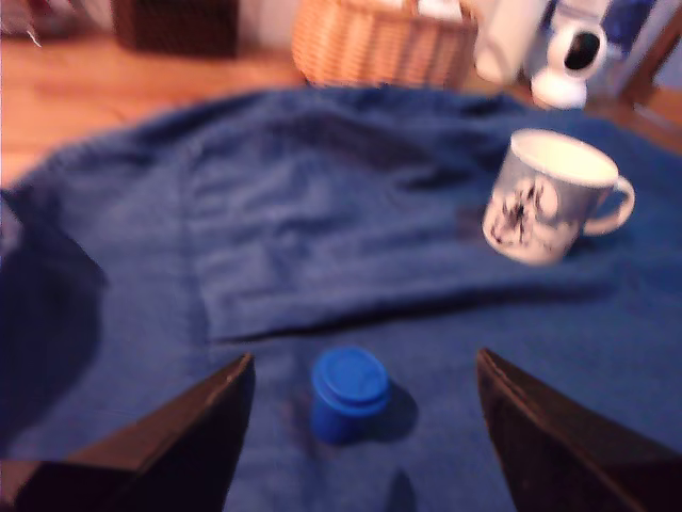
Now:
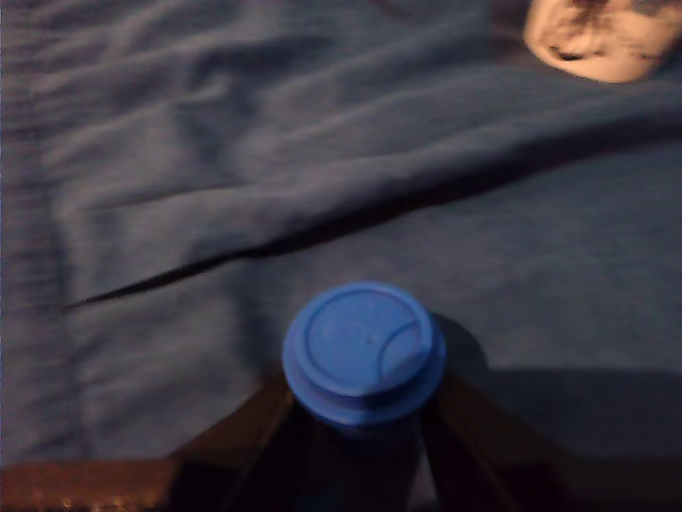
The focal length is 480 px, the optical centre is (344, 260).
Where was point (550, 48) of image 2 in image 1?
[495, 237]
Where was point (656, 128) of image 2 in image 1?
[552, 293]
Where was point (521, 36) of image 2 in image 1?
[480, 228]
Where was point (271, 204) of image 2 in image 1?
[316, 305]
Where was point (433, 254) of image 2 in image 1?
[404, 346]
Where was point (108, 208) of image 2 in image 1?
[228, 297]
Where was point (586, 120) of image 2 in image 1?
[504, 282]
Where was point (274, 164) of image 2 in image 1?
[318, 285]
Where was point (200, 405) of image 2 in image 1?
[270, 401]
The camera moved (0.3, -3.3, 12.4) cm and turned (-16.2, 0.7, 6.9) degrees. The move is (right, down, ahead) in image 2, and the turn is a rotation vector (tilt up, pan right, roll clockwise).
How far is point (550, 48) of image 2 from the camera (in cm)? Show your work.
Match in image 1: (495, 237)
Lens distortion: small
Corrected for the turn = (495, 237) rotated by (16.2, -0.7, -6.9) degrees = (485, 77)
Shift in x = 485 − 550 = -65 px
Pixels from centre = 485 − 344 = 141 px
Depth = (focal length × move right − pixels from centre × move ahead) / shift = (480 × 0.3 − 141 × 12.4) / (-65) = (144 − 1748.4) / (-65) = -1604.4 / (-65) = 24.7 cm
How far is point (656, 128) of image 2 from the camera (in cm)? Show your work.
Match in image 1: (552, 293)
Lens distortion: small
Corrected for the turn = (552, 293) rotated by (16.2, -0.7, -6.9) degrees = (545, 130)
Shift in x = 545 − 656 = -111 px
Pixels from centre = 545 − 344 = 201 px
Depth = (focal length × move right − pixels from centre × move ahead) / shift = (480 × 0.3 − 201 × 12.4) / (-111) = (144 − 2492.4) / (-111) = -2348.4 / (-111) = 21.2 cm
